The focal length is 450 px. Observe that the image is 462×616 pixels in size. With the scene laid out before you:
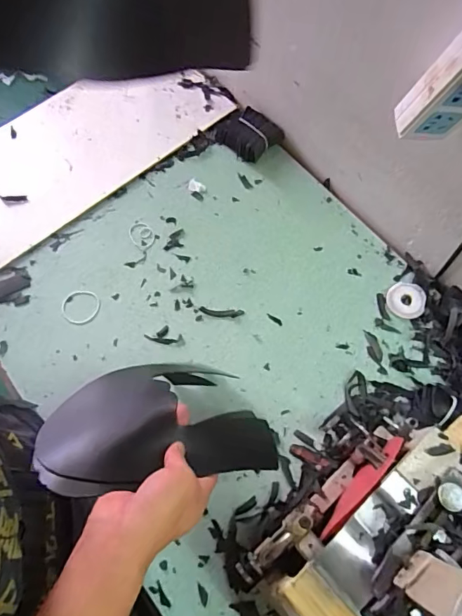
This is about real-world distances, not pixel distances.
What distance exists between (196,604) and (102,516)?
0.244 metres

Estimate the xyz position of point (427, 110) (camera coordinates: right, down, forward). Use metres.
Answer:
(0.172, -0.173, 0.393)

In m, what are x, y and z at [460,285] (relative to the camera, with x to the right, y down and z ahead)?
(0.309, -0.031, 0.604)

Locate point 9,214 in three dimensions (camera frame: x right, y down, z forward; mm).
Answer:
(-333, -141, 676)

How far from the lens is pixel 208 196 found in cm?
69.3

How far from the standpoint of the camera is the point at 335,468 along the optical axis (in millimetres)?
549

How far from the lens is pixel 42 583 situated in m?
0.352

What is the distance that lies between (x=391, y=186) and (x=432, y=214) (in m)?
0.070

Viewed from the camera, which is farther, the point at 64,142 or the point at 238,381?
the point at 64,142

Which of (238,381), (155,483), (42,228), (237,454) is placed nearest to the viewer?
(155,483)

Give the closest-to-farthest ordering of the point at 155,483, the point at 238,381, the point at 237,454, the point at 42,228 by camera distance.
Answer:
the point at 155,483 < the point at 237,454 < the point at 238,381 < the point at 42,228

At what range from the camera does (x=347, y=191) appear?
2.224ft

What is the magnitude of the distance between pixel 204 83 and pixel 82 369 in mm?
506

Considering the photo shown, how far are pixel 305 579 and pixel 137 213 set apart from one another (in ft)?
1.707

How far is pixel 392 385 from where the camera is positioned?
588mm

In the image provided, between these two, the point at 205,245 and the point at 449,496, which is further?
the point at 205,245

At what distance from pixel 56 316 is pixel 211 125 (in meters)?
0.389

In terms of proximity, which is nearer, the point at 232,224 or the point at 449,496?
the point at 449,496

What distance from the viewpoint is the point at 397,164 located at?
0.571m

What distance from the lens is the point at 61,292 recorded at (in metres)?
0.639

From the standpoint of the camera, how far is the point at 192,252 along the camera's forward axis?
663mm

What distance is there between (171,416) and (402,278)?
0.389 meters

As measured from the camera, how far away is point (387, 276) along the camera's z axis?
643 mm
